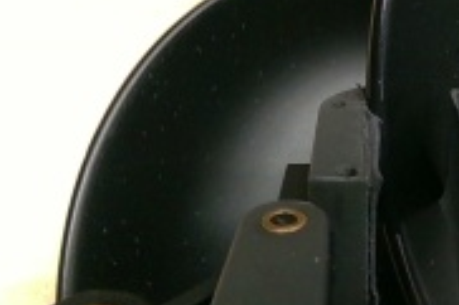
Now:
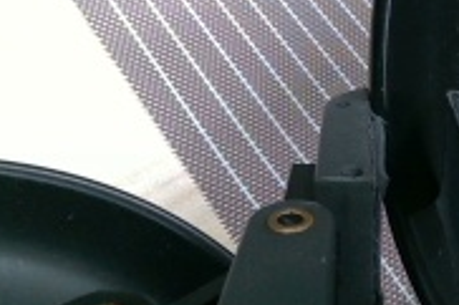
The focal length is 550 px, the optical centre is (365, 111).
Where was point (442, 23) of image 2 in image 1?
moved
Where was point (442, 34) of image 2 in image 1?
moved
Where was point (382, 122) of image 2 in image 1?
on the gripper
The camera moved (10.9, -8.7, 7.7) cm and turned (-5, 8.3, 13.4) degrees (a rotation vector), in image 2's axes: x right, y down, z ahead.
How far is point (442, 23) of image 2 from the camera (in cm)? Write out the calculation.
In image 1: it moved, so can't triangulate
Depth by eye ≈ 12.1 cm
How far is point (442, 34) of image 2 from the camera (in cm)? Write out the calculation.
In image 1: it moved, so can't triangulate
Depth by eye ≈ 12.2 cm
